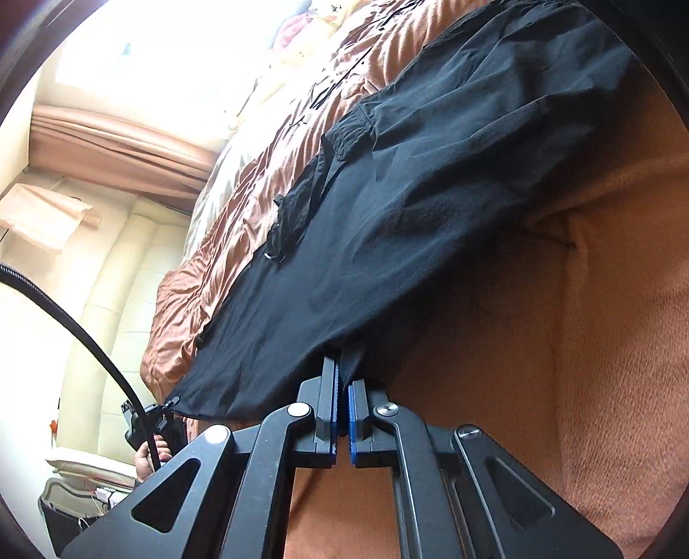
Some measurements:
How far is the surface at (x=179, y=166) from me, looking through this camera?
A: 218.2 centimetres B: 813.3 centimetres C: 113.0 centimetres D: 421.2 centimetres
C

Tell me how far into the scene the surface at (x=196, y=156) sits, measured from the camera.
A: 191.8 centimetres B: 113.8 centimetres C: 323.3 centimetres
B

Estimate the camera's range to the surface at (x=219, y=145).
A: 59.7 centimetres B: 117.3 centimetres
B

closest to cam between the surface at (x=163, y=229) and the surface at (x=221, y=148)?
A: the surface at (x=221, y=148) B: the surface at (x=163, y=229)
A

